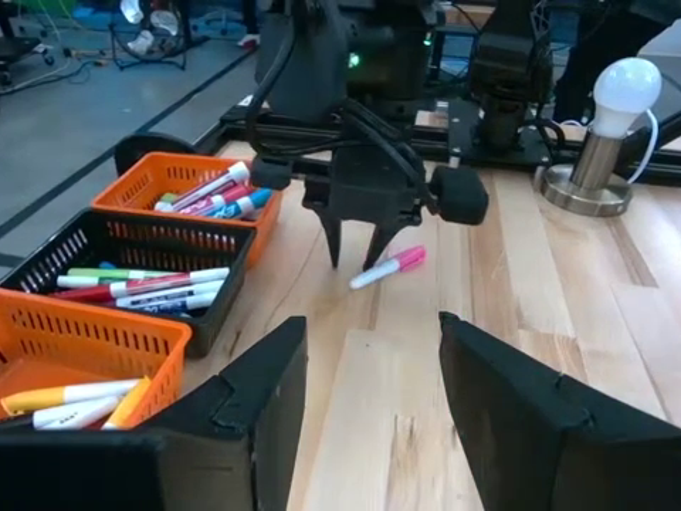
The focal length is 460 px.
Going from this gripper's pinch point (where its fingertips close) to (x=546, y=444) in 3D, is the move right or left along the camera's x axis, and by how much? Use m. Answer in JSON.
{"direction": "right", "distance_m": 0.020}

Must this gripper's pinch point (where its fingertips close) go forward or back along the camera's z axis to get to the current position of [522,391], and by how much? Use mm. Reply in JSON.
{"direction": "back", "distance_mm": 39}

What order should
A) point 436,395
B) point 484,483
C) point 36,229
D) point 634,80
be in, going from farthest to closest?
point 36,229 → point 634,80 → point 436,395 → point 484,483

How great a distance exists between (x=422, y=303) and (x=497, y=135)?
0.30 metres

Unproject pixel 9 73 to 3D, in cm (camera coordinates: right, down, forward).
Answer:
(-252.6, -139.0, 344.6)

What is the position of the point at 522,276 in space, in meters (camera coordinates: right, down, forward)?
(0.166, 0.019, 0.418)

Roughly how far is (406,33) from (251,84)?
3.50 metres

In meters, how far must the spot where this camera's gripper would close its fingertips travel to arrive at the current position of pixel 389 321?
0.26

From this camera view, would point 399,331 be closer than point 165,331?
No

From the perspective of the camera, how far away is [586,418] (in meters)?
0.06

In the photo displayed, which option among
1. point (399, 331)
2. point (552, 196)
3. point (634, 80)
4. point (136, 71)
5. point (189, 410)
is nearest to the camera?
point (189, 410)

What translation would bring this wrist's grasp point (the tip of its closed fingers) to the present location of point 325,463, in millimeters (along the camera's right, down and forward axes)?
(-18, 103, 161)

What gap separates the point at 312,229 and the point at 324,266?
2.41 inches

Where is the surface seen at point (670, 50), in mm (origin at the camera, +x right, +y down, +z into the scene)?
(2754, -1711, 3841)

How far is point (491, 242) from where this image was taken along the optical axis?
0.46 meters

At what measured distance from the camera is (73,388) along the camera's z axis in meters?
0.28

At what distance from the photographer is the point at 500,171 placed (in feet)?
1.92

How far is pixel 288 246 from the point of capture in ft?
1.46

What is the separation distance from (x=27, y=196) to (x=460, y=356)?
8.327 feet

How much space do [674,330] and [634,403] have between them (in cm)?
9.8

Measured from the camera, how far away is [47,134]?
106.19 inches

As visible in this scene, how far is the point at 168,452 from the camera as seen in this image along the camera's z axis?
36 millimetres

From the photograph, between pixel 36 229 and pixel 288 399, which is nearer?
pixel 288 399

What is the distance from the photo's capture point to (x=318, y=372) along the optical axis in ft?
1.06

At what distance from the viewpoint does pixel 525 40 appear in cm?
49.4

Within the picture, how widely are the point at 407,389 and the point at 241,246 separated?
17.3cm

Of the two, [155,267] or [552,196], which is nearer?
[155,267]
